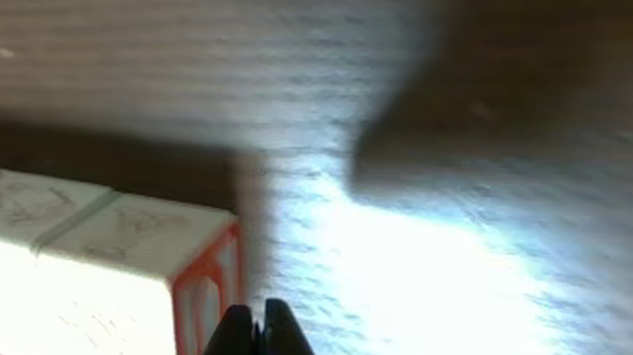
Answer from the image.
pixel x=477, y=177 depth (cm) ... 11
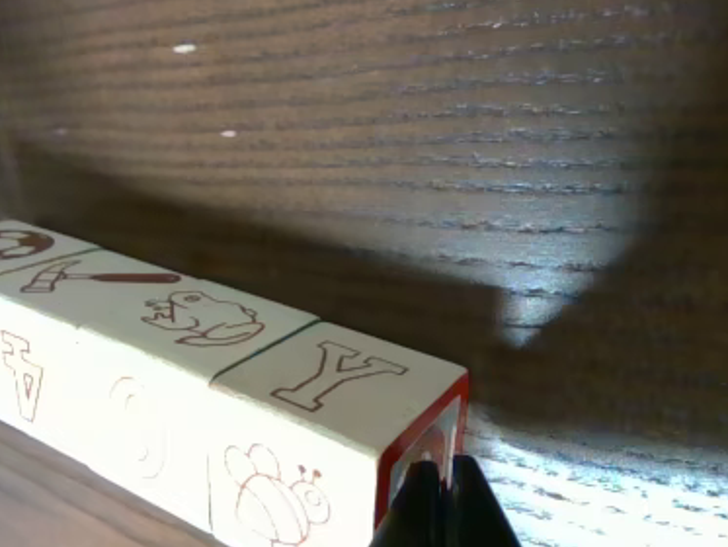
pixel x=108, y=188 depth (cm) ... 14
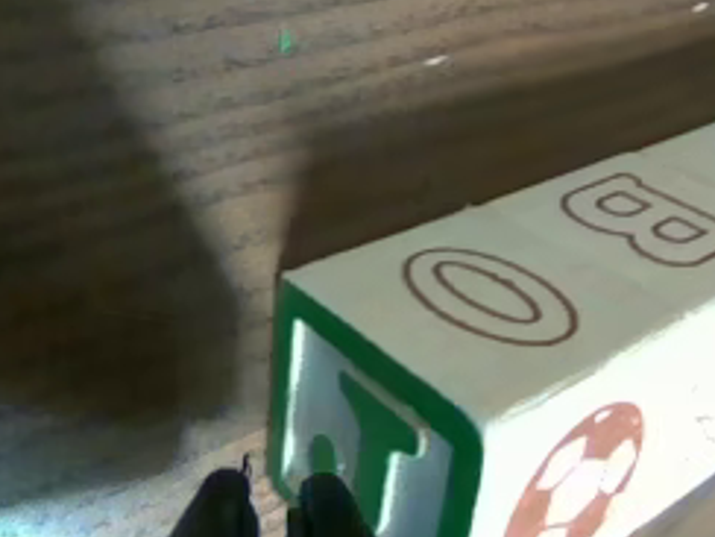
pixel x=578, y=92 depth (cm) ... 12
